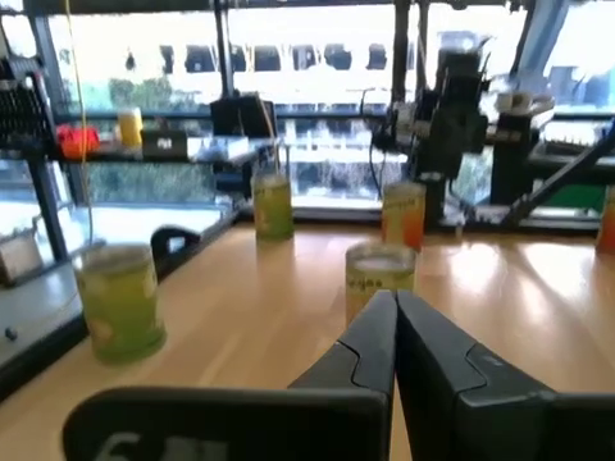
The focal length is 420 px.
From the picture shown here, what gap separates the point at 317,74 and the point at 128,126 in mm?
1413

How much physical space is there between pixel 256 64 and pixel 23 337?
2.275 metres

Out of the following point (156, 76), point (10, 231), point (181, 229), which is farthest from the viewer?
point (156, 76)

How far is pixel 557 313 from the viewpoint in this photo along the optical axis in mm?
449

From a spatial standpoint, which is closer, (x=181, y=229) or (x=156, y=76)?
(x=181, y=229)

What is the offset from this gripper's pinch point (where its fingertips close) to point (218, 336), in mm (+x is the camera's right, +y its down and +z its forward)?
(-114, 91, 338)

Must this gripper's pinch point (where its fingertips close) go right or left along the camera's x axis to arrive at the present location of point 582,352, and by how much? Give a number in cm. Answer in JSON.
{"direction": "right", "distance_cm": 24.8}

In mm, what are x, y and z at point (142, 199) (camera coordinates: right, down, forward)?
(-1437, -276, 3827)

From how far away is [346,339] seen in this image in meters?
0.075

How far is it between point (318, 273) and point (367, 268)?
0.216 meters

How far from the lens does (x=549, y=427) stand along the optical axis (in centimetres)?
3.4

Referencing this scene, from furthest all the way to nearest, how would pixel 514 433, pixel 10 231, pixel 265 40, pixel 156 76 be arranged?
pixel 156 76 → pixel 265 40 → pixel 10 231 → pixel 514 433

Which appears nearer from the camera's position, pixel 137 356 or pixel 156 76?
pixel 137 356

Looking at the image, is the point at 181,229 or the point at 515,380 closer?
the point at 515,380

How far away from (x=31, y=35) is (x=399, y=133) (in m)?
3.326

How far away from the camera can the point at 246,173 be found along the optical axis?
233.4cm

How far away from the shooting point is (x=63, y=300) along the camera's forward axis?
7.681 ft

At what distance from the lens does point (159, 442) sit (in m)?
0.038

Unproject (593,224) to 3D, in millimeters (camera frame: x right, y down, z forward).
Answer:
(511, -11, 686)

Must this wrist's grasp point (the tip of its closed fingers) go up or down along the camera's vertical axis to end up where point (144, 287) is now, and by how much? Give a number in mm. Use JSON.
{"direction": "down", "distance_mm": 34}

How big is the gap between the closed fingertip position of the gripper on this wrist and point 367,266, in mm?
272

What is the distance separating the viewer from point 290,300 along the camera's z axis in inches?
20.28

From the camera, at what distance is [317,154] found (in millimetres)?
3366

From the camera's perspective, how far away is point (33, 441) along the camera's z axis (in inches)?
12.79

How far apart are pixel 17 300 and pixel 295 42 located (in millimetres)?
2366

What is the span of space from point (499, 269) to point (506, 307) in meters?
0.115

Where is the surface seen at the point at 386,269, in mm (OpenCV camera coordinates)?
(72, 35, 370)
